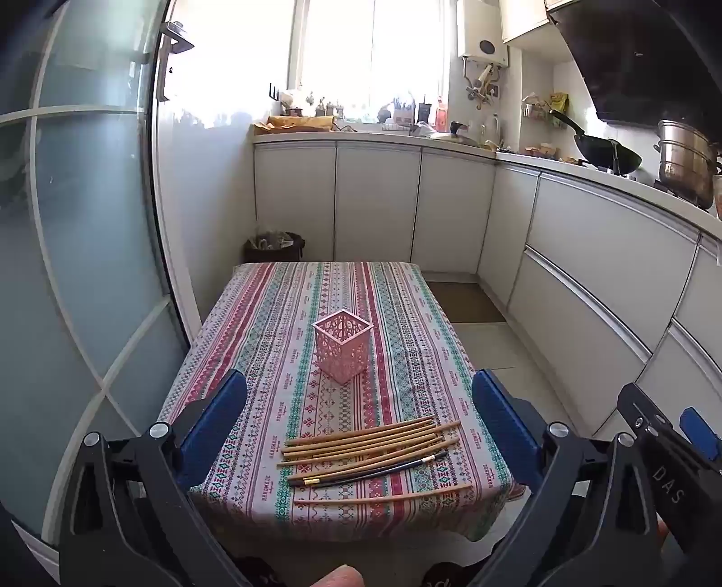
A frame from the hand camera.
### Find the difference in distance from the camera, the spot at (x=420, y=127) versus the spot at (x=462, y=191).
about 19.7 cm

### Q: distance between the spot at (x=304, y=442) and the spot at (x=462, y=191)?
about 128.4 cm

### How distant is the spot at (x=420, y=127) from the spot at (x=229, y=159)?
about 111.7 cm

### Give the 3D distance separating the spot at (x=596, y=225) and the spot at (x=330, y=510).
about 91.7 cm

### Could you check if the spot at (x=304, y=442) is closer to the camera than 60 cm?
yes

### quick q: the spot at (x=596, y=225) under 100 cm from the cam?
yes

